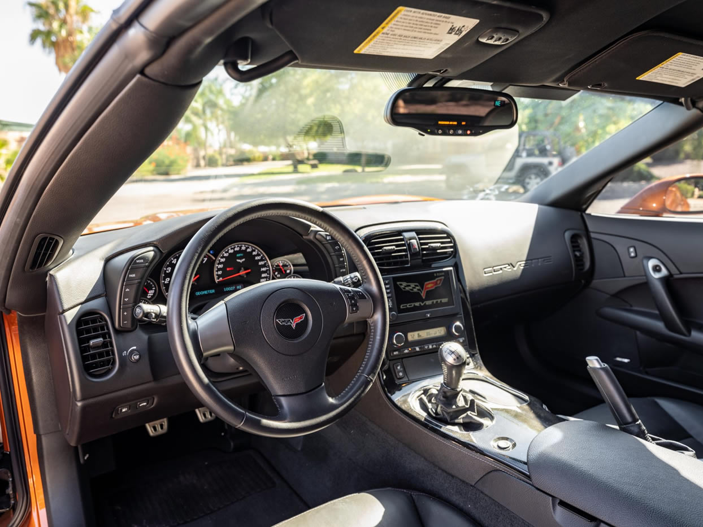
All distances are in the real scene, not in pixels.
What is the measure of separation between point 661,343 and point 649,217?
2.20ft

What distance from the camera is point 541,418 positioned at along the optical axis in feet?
6.61

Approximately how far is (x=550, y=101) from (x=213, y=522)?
2295 mm

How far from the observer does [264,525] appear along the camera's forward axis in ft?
7.63

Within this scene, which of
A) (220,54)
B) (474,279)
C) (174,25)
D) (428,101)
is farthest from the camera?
(474,279)

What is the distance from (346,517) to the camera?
1.69 m

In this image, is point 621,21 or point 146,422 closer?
point 621,21

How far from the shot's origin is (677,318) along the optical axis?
110 inches

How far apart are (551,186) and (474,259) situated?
0.89 m

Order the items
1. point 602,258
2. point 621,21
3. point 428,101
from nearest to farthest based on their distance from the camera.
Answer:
point 621,21 < point 428,101 < point 602,258

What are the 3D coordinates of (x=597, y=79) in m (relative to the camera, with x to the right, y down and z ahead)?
(0.81, -0.61, 1.84)

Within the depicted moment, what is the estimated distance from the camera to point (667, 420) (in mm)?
2268

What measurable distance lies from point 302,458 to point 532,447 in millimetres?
1336

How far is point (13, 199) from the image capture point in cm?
129

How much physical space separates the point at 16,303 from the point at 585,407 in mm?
2826

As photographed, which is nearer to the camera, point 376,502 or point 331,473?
point 376,502

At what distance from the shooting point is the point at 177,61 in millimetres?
898

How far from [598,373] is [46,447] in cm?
193

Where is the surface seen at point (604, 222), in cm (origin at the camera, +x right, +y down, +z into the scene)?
(144, -23, 315)

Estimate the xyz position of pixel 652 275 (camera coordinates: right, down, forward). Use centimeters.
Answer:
(157, 6, 290)

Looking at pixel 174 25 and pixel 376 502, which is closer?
pixel 174 25

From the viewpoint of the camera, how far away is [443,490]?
1.93 m

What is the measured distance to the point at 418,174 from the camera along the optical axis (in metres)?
3.58
